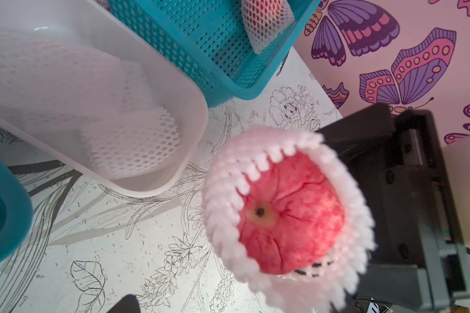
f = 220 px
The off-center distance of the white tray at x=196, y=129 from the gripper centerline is 0.05m left.
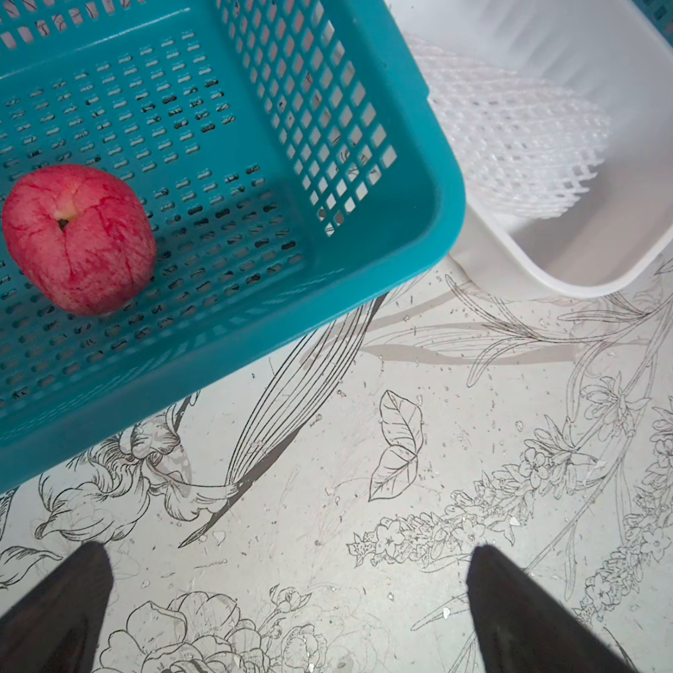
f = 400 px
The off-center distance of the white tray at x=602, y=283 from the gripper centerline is 0.17m right.
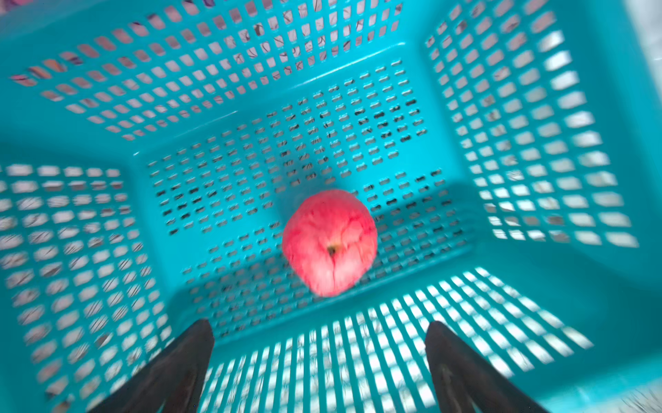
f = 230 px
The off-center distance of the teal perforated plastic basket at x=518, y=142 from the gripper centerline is 0.13m right.
